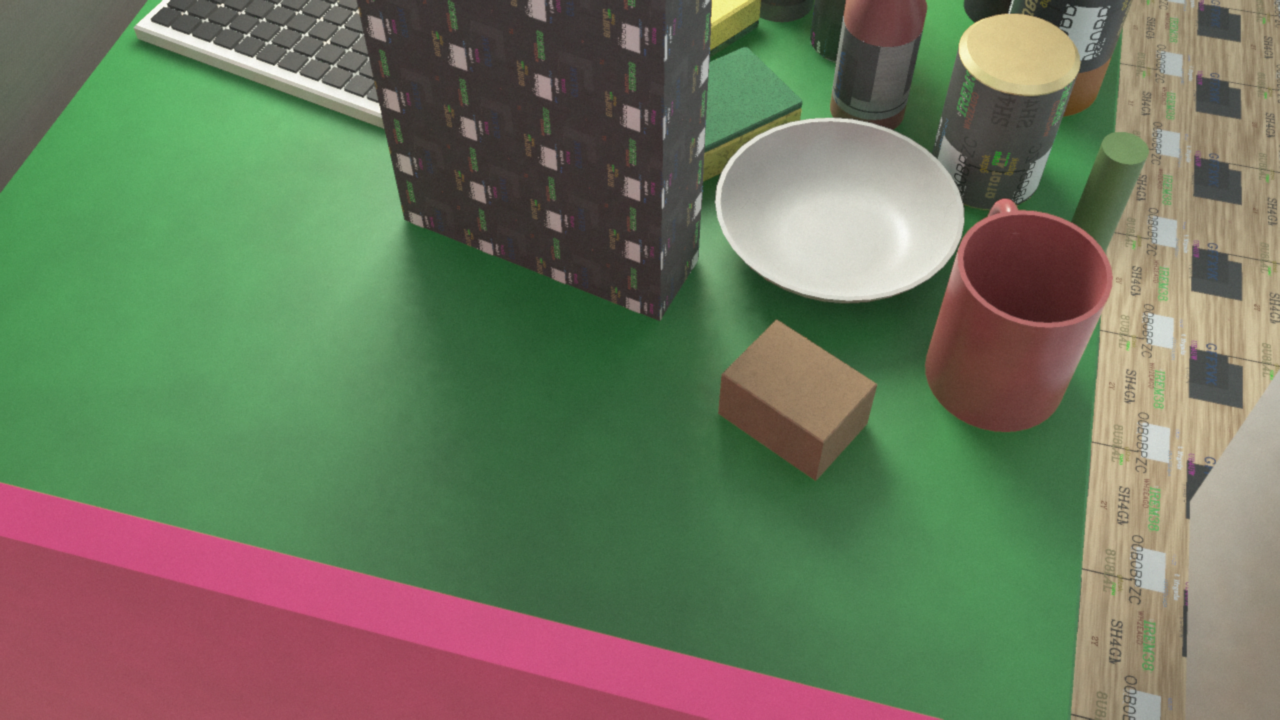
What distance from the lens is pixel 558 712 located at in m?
0.467

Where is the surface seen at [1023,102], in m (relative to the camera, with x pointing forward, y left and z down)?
(0.787, -0.232, -0.156)

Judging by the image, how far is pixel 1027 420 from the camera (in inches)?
29.87

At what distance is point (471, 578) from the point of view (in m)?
0.710

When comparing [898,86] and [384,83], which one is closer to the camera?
[384,83]

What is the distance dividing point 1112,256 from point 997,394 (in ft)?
3.668

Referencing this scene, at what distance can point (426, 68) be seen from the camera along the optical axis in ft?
2.413

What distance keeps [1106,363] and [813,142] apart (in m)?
0.922

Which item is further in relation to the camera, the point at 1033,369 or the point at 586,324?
the point at 586,324

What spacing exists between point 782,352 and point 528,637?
0.336 m

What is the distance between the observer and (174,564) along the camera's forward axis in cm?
46.8

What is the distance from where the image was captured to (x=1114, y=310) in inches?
66.95

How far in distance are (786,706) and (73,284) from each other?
0.595m

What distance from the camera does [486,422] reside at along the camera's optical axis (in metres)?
0.770

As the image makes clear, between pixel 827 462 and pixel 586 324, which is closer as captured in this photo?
pixel 827 462

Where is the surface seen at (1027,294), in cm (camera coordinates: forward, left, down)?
(78.2, -23.3, -3.9)

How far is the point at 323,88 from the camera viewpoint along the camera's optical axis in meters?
0.921
